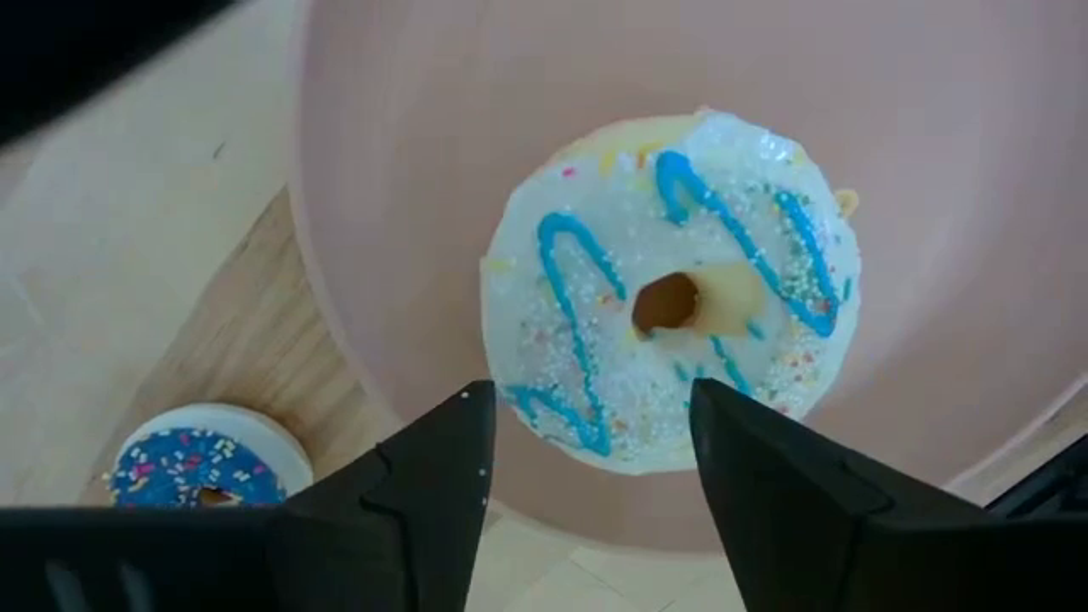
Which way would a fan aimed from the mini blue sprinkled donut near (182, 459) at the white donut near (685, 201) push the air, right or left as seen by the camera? Right
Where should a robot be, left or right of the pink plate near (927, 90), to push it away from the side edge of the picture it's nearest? Right
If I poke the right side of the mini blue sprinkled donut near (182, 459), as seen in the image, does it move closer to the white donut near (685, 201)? No
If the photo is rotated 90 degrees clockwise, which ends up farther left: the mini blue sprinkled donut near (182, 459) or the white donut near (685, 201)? The mini blue sprinkled donut
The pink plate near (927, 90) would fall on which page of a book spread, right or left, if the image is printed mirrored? Left
